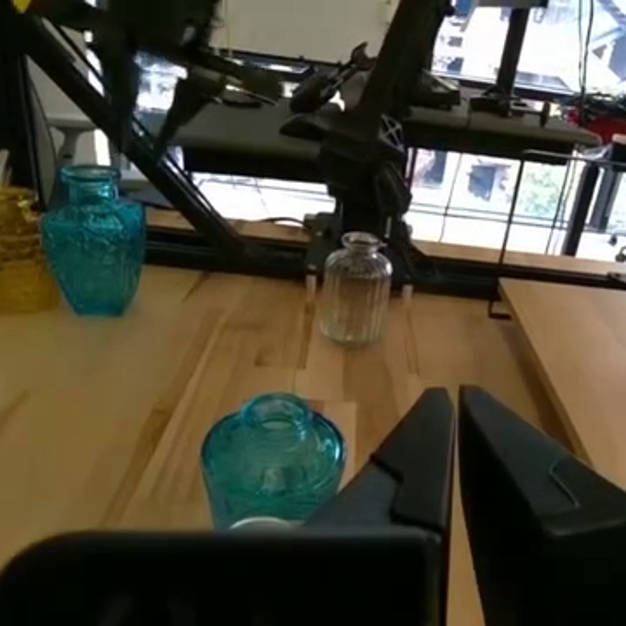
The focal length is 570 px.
Prompt: If the teal-blue vase located at [94, 228] were packed so it is in the same image column as the yellow vase located at [0, 235], would that mean pushing it right? Return JSON.
Response: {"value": "no"}

Prompt: Sliding the blue vase located at [272, 451] straight sideways in the image until it meets the yellow vase located at [0, 235], which direction would it travel: left or right? Return JSON.
Response: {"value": "left"}

Prompt: Scanning this photo from top to bottom, which of the yellow vase located at [0, 235] or the blue vase located at [272, 451] do you reach last? Return JSON.
Response: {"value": "the blue vase"}

